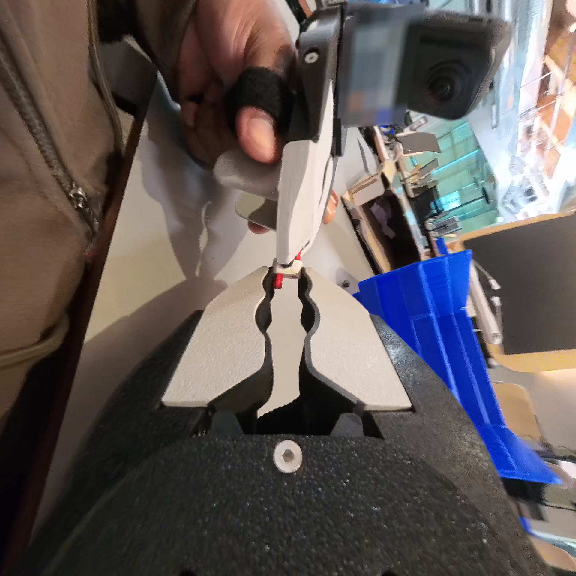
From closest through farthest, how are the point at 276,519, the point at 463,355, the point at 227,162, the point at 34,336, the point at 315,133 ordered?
1. the point at 276,519
2. the point at 34,336
3. the point at 315,133
4. the point at 227,162
5. the point at 463,355

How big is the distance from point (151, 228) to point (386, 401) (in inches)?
6.01

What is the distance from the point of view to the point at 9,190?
82mm

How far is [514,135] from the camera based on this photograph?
4978 millimetres

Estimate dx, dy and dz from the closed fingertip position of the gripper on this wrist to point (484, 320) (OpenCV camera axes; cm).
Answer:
(44.3, 8.1, 40.1)

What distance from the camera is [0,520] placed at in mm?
81

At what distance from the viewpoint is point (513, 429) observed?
1.418 meters

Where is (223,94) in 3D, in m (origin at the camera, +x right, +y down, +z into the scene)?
(-0.043, -0.127, 0.159)

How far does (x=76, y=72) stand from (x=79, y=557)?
0.510 ft

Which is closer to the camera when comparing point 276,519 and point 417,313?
point 276,519

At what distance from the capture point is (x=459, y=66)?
0.440 feet

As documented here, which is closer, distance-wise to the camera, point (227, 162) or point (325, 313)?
point (325, 313)

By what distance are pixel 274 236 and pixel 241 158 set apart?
0.122m

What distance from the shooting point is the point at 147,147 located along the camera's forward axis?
162 millimetres

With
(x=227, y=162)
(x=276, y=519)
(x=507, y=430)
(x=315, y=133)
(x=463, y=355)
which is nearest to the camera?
(x=276, y=519)

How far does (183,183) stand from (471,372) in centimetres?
54.3

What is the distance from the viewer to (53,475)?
0.089 meters

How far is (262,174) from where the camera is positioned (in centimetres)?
12.5

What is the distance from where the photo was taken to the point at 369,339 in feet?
0.275

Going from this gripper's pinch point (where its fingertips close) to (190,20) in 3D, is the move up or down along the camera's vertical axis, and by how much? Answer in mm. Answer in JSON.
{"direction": "up", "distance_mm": 146}

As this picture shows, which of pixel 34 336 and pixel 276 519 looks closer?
pixel 276 519

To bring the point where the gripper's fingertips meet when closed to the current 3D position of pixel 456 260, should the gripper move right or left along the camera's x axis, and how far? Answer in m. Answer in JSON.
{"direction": "right", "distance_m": 0.199}

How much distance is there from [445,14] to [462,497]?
0.698ft

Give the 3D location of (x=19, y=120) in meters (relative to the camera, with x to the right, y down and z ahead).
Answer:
(-0.089, -0.056, 0.080)

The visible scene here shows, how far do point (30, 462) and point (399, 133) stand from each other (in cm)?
361.5

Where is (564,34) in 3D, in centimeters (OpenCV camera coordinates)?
(428.7, -393.8, 374.7)

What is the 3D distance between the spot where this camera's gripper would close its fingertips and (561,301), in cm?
68.1
